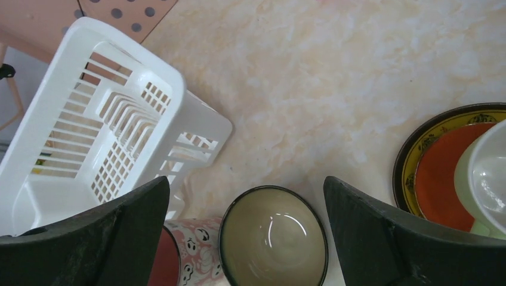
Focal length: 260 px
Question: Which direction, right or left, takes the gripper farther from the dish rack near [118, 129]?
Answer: right

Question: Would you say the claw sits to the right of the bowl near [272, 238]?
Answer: No

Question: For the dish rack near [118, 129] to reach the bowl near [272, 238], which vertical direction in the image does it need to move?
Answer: down

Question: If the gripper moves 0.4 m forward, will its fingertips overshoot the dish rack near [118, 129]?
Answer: Yes

